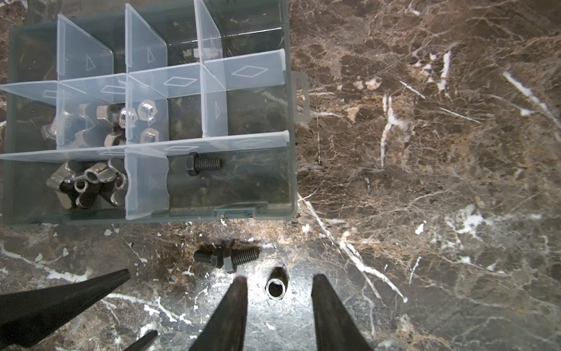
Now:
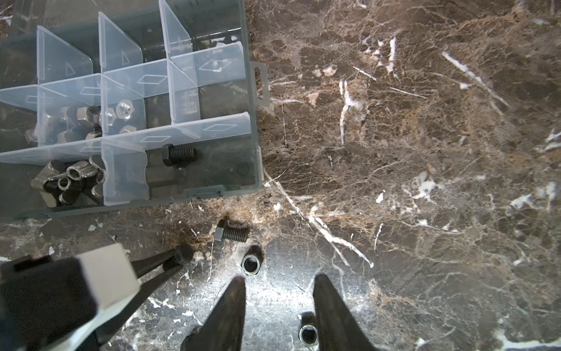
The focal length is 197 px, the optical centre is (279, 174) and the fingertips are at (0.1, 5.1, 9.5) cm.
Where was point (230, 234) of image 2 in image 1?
[254, 253]
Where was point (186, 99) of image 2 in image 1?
[216, 107]
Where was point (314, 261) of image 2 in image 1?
[342, 289]
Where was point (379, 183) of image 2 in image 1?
[420, 212]
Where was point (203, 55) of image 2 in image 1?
[239, 60]
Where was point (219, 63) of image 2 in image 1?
[255, 69]
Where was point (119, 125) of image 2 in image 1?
[140, 127]
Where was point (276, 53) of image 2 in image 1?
[314, 59]
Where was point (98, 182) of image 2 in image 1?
[117, 187]
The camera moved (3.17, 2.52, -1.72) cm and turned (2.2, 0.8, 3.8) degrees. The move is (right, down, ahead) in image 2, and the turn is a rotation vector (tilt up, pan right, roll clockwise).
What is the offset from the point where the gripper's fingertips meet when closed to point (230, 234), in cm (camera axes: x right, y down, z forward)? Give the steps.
In image 1: (254, 253)
Lens distortion: small
Without the rotation = (254, 253) rotated by (-2.2, -0.8, -3.8) degrees = (256, 264)
Shift in y = 264 - 234 = 30 px
Pixels from centre = 264 - 174 = 90 px
Depth = (focal length * move down - pixels from centre * move ahead) / shift = (197 * 2.52 - 90 * (-1.72)) / 30 = (496.44 - (-154.8)) / 30 = 651.24 / 30 = 21.7 cm
Right of the camera: about -5.3 cm
Down from the camera: about 6.1 cm
From the fingertips = (right, down, depth) - fingertips = (-5.3, 6.1, 21.7) - (0.1, 5.1, 9.5) = (-5.4, 1.0, 12.2) cm
Is that point where the fingertips would close? no
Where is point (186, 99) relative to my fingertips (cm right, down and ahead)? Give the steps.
In image 1: (216, 107)
Lens distortion: small
Without the rotation = (216, 107) rotated by (-2.2, -0.8, -3.8) degrees = (210, 119)
Shift in x = 210 - 186 = 24 px
Pixels from centre = 210 - 279 = -69 px
Depth = (focal length * move right - pixels from centre * move ahead) / shift = (197 * 3.17 - (-69) * (-1.72)) / 24 = (624.49 - 118.68) / 24 = 505.81 / 24 = 21.1 cm
Right of the camera: about -9.9 cm
Down from the camera: about -7.4 cm
From the fingertips = (right, down, depth) - fingertips = (-9.9, -7.4, 21.1) - (0.1, 5.1, 9.5) = (-10.0, -12.5, 11.6) cm
Is that point where the fingertips would close? no
